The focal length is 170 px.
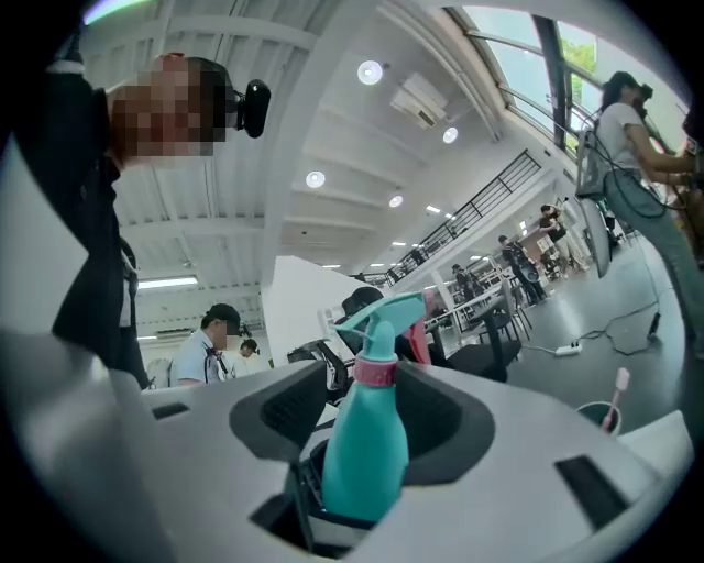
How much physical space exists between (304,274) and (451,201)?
558.3cm

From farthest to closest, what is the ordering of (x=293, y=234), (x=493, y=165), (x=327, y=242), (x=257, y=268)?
(x=327, y=242)
(x=293, y=234)
(x=493, y=165)
(x=257, y=268)

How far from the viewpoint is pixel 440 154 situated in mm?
4854

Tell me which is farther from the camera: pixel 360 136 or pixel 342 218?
pixel 342 218

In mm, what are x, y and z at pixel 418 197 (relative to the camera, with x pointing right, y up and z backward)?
(2381, 3279, -6026)

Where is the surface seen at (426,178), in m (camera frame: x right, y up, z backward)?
(2.577, 3.861, -5.533)

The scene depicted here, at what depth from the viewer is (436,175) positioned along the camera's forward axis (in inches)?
206.35

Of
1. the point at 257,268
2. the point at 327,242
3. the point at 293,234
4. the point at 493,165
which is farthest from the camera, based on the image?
the point at 327,242

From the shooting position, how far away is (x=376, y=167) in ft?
16.32

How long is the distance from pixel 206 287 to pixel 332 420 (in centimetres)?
354.9

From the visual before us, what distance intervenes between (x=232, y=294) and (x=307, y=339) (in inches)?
73.02

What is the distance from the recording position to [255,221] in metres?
1.82

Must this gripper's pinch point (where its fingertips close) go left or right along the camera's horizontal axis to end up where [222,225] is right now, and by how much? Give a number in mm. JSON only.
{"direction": "left", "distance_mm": 1604}

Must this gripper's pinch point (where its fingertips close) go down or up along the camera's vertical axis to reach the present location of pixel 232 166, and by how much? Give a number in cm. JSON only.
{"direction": "up", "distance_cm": 113.4}

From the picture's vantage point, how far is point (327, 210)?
5968mm

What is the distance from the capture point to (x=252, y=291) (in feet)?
10.48

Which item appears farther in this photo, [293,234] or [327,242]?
[327,242]

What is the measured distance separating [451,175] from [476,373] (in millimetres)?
6532

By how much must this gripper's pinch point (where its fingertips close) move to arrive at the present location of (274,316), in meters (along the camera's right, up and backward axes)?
(-1.589, -0.642, -2.805)

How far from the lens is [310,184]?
4058 millimetres

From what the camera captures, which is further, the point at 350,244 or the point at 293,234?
the point at 350,244

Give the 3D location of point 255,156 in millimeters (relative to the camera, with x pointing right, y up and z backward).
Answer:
(-968, 1157, -1203)

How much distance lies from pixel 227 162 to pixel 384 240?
6.72 m

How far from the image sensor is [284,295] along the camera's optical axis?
3.38 m

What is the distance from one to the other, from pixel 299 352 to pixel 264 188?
2281 mm

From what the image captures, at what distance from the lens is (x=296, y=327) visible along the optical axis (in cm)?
320.5

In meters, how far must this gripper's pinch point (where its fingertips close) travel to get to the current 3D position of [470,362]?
1.05
